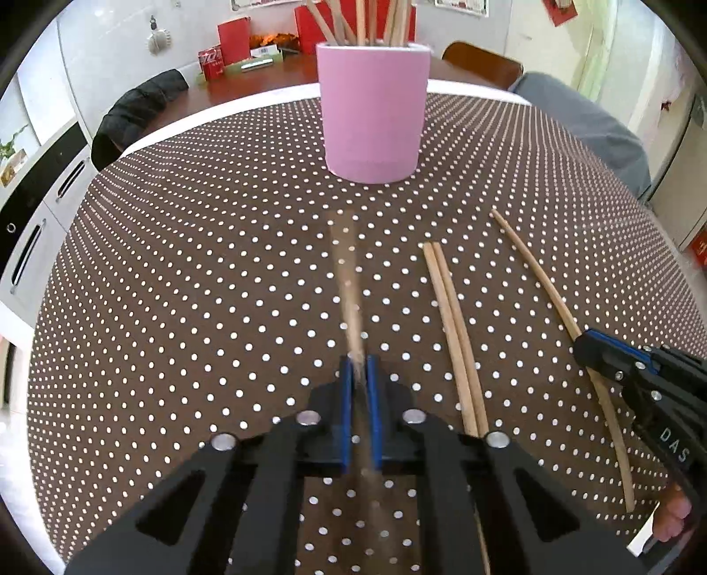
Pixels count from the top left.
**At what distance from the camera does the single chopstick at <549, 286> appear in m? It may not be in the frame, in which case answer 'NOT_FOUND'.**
0.147 m.

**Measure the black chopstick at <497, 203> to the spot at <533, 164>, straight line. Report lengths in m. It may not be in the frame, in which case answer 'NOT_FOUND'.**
NOT_FOUND

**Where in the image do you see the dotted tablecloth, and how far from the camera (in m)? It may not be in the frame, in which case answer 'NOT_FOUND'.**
<199, 265>, 0.163 m

